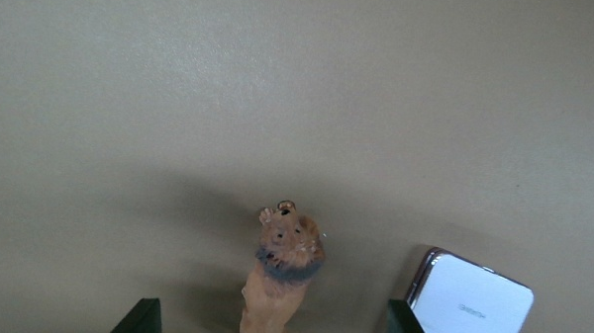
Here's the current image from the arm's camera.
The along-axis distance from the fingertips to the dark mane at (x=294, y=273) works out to 0.018 m.
